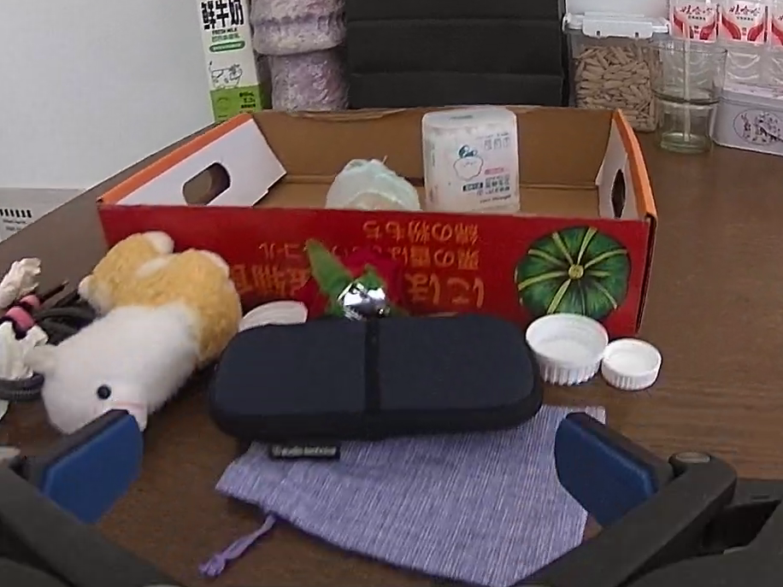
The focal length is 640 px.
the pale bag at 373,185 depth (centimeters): 40.9
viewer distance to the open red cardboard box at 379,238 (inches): 12.8
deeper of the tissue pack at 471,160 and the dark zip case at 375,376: tissue pack
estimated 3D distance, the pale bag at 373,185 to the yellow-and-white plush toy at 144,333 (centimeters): 18.4
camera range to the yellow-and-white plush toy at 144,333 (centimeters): 28.8
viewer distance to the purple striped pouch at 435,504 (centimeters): 22.9
